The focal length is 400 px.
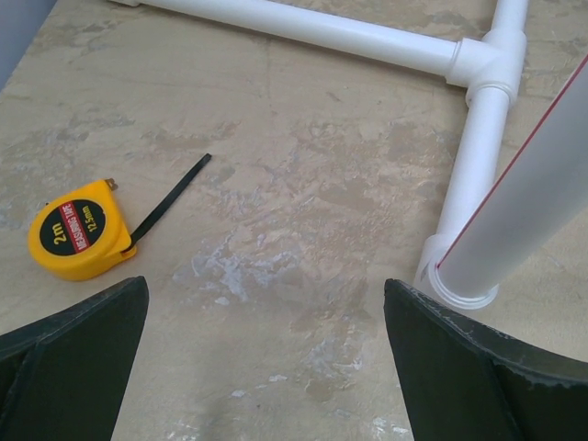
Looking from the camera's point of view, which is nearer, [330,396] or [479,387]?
[479,387]

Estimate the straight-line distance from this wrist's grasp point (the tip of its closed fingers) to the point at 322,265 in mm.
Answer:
104

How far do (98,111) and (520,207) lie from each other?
310 millimetres

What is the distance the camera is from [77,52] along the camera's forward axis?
0.354 m

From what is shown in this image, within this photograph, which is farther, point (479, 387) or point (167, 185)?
point (167, 185)

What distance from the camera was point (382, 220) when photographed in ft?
0.867

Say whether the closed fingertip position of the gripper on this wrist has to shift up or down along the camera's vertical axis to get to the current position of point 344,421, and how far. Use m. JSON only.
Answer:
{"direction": "down", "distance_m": 0.079}

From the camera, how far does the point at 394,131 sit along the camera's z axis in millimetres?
302

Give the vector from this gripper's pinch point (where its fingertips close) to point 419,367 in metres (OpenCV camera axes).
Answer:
(0.046, 0.016, -0.037)

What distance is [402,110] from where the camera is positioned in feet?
1.027

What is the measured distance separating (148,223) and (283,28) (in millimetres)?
203

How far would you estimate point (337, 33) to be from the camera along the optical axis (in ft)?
1.060

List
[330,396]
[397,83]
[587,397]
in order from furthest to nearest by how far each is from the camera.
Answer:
[397,83] → [330,396] → [587,397]

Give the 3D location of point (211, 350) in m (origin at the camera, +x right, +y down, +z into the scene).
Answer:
(-0.047, 0.073, 0.222)

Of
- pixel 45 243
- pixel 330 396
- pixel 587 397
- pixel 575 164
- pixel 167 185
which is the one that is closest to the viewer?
pixel 587 397

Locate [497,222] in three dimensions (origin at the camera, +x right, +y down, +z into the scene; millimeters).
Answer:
(72, 1, 141)

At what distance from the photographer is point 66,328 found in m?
0.092

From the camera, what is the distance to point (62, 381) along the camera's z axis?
89 millimetres

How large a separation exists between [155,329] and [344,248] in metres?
0.124

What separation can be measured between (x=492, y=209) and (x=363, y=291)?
0.113 m

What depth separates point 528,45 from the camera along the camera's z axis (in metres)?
0.352

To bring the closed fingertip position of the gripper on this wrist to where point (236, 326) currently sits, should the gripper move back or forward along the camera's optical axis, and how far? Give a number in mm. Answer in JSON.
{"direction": "forward", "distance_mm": 81}

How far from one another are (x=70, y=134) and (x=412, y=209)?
26.4cm

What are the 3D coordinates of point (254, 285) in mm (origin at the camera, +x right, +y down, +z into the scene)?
(-25, 39, 241)

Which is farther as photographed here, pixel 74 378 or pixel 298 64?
pixel 298 64

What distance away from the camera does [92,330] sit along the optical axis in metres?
0.103

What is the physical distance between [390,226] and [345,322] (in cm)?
7.1
